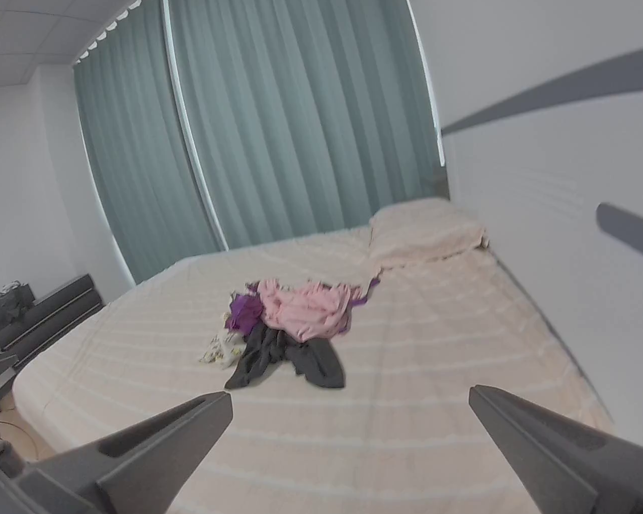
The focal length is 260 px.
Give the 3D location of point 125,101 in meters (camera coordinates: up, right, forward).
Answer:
(1.461, -1.873, 1.923)

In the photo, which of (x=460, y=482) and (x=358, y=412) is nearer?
(x=460, y=482)

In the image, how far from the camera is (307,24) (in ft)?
4.58

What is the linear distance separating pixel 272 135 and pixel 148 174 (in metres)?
1.35

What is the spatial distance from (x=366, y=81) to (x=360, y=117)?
0.803 ft

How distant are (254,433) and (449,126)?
1272 mm

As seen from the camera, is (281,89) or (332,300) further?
(281,89)

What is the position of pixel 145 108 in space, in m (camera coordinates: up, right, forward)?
(1.314, -1.587, 1.908)

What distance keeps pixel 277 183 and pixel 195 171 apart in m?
0.74

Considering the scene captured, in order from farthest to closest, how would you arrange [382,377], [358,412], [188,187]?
[188,187]
[382,377]
[358,412]

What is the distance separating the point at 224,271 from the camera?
1369 mm

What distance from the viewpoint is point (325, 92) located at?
1.56 meters

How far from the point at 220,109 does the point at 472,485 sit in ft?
7.50

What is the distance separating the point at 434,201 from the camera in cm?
122.1

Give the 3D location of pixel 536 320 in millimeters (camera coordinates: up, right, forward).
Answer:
(-128, 434, 418)

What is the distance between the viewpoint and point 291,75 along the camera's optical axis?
1.56 metres

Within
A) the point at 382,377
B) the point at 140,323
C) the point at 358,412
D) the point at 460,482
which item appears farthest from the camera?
the point at 140,323

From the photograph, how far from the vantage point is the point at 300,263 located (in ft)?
3.83

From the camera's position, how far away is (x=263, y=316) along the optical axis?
65.3cm

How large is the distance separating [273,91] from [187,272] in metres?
1.34

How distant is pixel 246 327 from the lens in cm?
63.1

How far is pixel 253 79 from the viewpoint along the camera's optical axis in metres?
1.62

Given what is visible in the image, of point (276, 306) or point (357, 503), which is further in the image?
point (276, 306)
